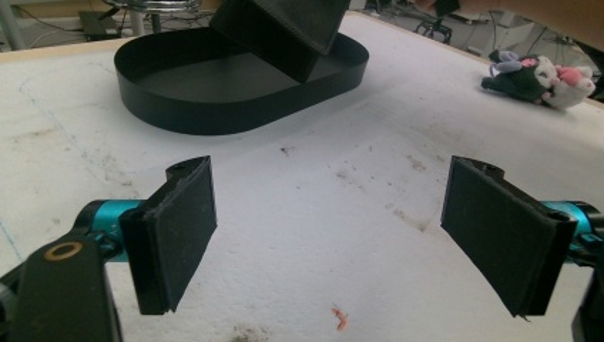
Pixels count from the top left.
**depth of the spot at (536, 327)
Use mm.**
about 169 mm

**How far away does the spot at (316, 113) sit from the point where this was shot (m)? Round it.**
about 0.33 m

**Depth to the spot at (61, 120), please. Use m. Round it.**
about 0.24 m

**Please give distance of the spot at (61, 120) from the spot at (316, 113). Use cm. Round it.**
about 22 cm

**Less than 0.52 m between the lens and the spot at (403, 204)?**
yes

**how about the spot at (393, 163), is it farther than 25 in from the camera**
no

